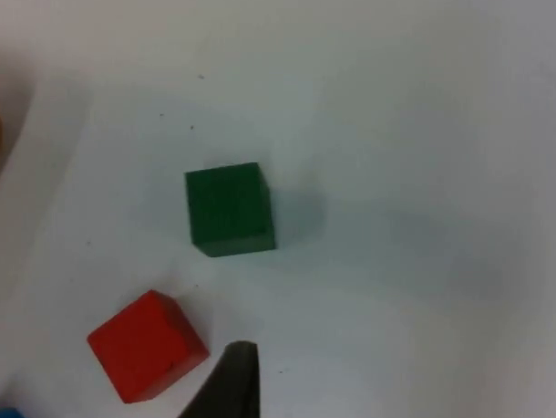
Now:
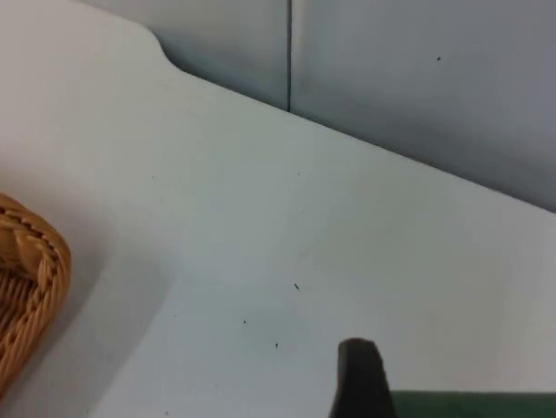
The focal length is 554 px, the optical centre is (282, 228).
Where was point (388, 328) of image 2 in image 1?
[297, 90]
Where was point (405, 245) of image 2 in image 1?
[305, 14]
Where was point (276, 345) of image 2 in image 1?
[200, 124]
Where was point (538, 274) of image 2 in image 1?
[430, 14]
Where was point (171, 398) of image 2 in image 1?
[117, 183]
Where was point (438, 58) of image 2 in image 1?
out of view
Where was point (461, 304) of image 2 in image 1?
[361, 55]
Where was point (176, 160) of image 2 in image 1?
out of view
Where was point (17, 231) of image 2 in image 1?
out of view
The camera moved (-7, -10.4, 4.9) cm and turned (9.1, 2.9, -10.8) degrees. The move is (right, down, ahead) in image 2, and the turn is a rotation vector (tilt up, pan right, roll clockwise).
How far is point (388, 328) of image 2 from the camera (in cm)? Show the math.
Match in image 1: (297, 90)
Lens distortion: small
With the camera's turn undone = (297, 90) rotated by (-9.1, -2.9, 10.8) degrees = (286, 183)
Disparity in y = 183 - 328 = -145 px
Pixels from centre = 183 - 228 = -45 px
Depth = (focal length * move down - pixels from centre * move ahead) / disparity = (554 * (-10.4) - (-45) * 4.9) / (-145) = (-5761.6 - (-220.5)) / (-145) = -5541.1 / (-145) = 38.2 cm
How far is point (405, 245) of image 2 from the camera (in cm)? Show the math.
Match in image 1: (305, 14)
Lens distortion: small
With the camera's turn undone = (305, 14) rotated by (-9.1, -2.9, 10.8) degrees = (306, 115)
Disparity in y = 115 - 245 = -130 px
Pixels from centre = 115 - 228 = -113 px
Depth = (focal length * move down - pixels from centre * move ahead) / disparity = (554 * (-10.4) - (-113) * 4.9) / (-130) = (-5761.6 - (-553.7)) / (-130) = -5207.9 / (-130) = 40.1 cm
